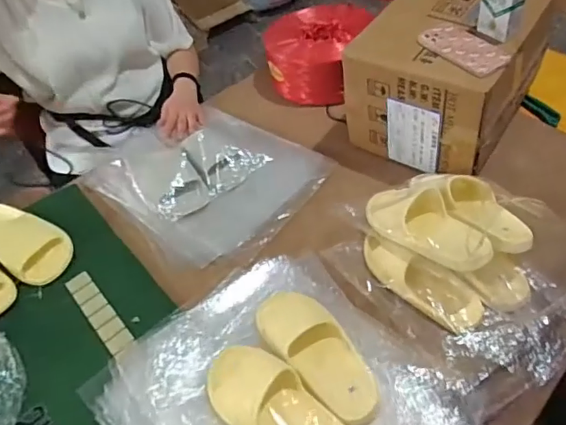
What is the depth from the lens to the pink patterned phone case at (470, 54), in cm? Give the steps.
Opposite edges: (428, 29), (501, 68)
Real size across the line of sight ≈ 14.6 cm
Apparent size = √((501 − 428)² + (68 − 29)²) = 83 px
Focal length ≈ 490 px
Depth = focal length × real size / apparent size = 490 × 14.6 / 83 = 86.2 cm
